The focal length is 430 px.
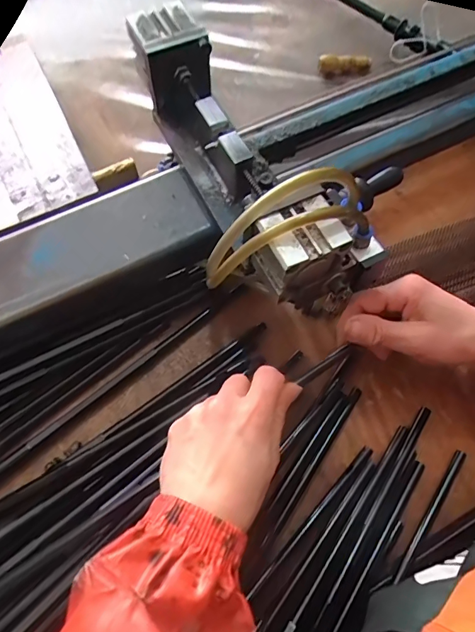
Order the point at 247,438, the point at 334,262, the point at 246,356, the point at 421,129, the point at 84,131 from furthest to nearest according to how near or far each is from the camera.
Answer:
the point at 84,131, the point at 421,129, the point at 246,356, the point at 334,262, the point at 247,438

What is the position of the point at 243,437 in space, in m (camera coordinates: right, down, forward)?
(0.004, 0.076, 0.269)

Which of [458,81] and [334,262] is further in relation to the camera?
[458,81]

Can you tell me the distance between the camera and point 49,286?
348mm

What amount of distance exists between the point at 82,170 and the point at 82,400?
0.690 ft

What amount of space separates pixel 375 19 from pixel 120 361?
1.737ft

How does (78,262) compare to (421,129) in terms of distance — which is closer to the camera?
(78,262)

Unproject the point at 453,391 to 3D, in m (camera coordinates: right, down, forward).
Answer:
(0.189, 0.067, 0.379)

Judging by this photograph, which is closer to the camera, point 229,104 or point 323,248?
point 323,248

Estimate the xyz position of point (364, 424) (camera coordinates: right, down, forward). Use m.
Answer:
(0.113, 0.097, 0.384)

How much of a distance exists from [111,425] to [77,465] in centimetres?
4.6

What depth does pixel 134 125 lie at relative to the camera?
1.705 feet

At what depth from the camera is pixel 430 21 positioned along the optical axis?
494mm

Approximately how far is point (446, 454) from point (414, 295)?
0.15 metres

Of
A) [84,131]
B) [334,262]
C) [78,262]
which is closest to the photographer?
[334,262]

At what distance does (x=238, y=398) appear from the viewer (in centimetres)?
28.8

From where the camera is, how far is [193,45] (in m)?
0.35

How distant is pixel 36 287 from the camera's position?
346mm

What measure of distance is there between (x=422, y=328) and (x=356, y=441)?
12.2 centimetres

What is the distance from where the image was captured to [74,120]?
1.729ft

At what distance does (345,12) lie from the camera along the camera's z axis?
0.57 m

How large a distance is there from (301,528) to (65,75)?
0.58 m

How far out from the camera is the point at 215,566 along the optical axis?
22.9 centimetres
